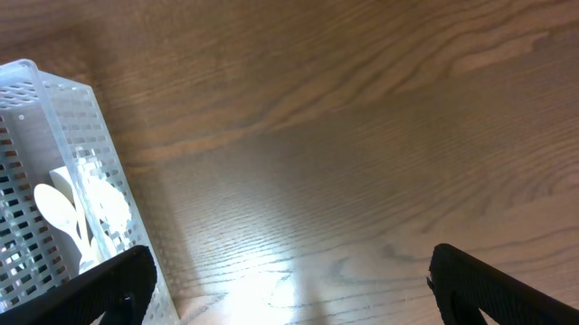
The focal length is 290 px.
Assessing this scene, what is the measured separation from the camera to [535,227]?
14.56 inches

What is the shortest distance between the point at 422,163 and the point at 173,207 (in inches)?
12.17

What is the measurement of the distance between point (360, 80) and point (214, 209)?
0.766ft

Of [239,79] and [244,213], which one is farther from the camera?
[244,213]

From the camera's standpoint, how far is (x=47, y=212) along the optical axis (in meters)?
0.340

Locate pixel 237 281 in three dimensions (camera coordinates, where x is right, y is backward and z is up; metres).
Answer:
(-0.063, -0.375, -0.154)

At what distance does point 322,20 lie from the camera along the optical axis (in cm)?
33.2

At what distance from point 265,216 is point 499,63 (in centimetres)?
33.3

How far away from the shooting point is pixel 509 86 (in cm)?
34.5

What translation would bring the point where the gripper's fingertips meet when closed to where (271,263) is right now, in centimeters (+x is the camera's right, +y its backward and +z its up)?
(-1.9, -27.7, -9.5)

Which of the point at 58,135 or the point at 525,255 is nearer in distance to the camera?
the point at 58,135

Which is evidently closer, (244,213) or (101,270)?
(101,270)

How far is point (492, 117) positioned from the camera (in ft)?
1.150

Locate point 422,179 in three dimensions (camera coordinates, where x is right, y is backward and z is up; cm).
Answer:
(16.7, -36.0, -2.2)

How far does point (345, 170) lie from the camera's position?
0.357 m

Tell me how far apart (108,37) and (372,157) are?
1.105 feet

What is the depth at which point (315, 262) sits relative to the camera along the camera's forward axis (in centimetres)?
37.3

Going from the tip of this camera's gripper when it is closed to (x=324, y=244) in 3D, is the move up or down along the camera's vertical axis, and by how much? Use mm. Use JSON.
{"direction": "down", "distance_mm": 70}

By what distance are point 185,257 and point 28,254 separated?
16.5 cm

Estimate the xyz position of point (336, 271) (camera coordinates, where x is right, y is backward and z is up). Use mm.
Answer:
(64, -375, -141)

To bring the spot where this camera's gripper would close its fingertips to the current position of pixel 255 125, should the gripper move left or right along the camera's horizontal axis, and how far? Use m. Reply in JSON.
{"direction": "left", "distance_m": 0.037}

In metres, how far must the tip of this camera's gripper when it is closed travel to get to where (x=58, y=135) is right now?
0.267

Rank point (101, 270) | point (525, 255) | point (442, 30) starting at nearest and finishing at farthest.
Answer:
1. point (101, 270)
2. point (442, 30)
3. point (525, 255)

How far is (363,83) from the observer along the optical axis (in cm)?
34.2

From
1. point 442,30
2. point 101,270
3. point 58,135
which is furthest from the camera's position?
point 442,30

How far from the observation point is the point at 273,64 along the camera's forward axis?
338 millimetres

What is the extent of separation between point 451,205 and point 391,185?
82mm
